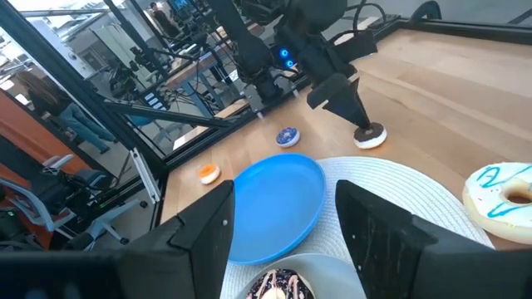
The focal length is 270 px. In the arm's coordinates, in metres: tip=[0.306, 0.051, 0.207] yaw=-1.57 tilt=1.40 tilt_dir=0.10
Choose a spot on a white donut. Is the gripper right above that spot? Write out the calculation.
White donut: at (501, 181)
Going straight down, the gripper lands: below the image
Offset right in the image ≈ 0.143 m
Offset up in the image ≈ 0.121 m
Image right, in the arm's axes = (cos(yaw), sin(yaw)) = (cos(-1.57), sin(-1.57)) = (0.001, -1.000)
Image up, in the arm's axes = (-sin(yaw), cos(yaw)) = (1.000, 0.001)
Move = offset right * image right + offset up * image up = 0.143 * (0.001, -1.000) + 0.121 * (1.000, 0.001) = (0.121, -0.143) m
Target = tip + move = (0.306, 0.051) + (0.121, -0.143) = (0.427, -0.092) m
Distance to move = sqrt(0.121^2 + (-0.143)^2) = 0.187 m
Lined up (within 0.02 m)? 0.187 >= 0.02, so no
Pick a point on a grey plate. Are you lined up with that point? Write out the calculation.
Grey plate: at (331, 276)
Going straight down, the gripper lands: below the image
Offset right in the image ≈ -0.049 m
Offset up in the image ≈ 0.095 m
Image right, in the arm's axes = (cos(yaw), sin(yaw)) = (cos(-1.57), sin(-1.57)) = (0.001, -1.000)
Image up, in the arm's axes = (-sin(yaw), cos(yaw)) = (1.000, 0.001)
Move = offset right * image right + offset up * image up = -0.049 * (0.001, -1.000) + 0.095 * (1.000, 0.001) = (0.095, 0.049) m
Target = tip + move = (0.306, 0.051) + (0.095, 0.049) = (0.401, 0.100) m
Distance to move = sqrt(0.095^2 + 0.049^2) = 0.107 m
Lined up (within 0.02 m)? 0.107 >= 0.02, so no
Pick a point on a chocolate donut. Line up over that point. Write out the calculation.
Chocolate donut: at (281, 283)
Going straight down, the gripper lands: below the image
Offset right in the image ≈ -0.098 m
Offset up in the image ≈ 0.089 m
Image right, in the arm's axes = (cos(yaw), sin(yaw)) = (cos(-1.57), sin(-1.57)) = (0.001, -1.000)
Image up, in the arm's axes = (-sin(yaw), cos(yaw)) = (1.000, 0.001)
Move = offset right * image right + offset up * image up = -0.098 * (0.001, -1.000) + 0.089 * (1.000, 0.001) = (0.089, 0.098) m
Target = tip + move = (0.306, 0.051) + (0.089, 0.098) = (0.395, 0.149) m
Distance to move = sqrt(0.089^2 + 0.098^2) = 0.132 m
Lined up already (within 0.02 m)? 0.132 >= 0.02, so no
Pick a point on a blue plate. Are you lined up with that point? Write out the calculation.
Blue plate: at (279, 186)
Going straight down, the gripper lands: below the image
Offset right in the image ≈ -0.100 m
Offset up in the image ≈ 0.273 m
Image right, in the arm's axes = (cos(yaw), sin(yaw)) = (cos(-1.57), sin(-1.57)) = (0.001, -1.000)
Image up, in the arm's axes = (-sin(yaw), cos(yaw)) = (1.000, 0.001)
Move = offset right * image right + offset up * image up = -0.100 * (0.001, -1.000) + 0.273 * (1.000, 0.001) = (0.273, 0.100) m
Target = tip + move = (0.306, 0.051) + (0.273, 0.100) = (0.579, 0.151) m
Distance to move = sqrt(0.273^2 + 0.100^2) = 0.291 m
Lined up (within 0.02 m)? 0.291 >= 0.02, so no
